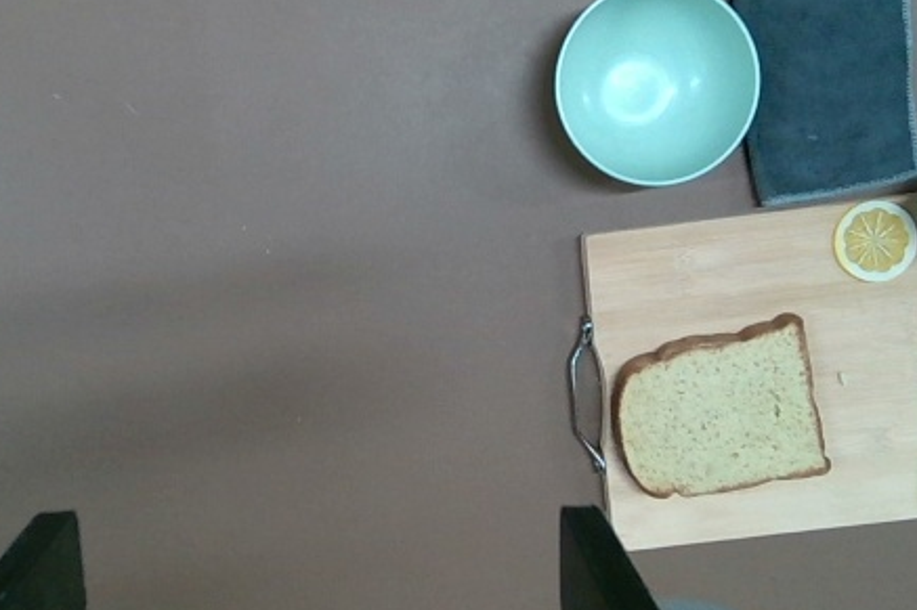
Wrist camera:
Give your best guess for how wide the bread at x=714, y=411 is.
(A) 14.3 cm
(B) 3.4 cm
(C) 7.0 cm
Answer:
(A) 14.3 cm
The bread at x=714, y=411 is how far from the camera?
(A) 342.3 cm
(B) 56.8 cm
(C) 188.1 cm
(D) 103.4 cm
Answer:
(B) 56.8 cm
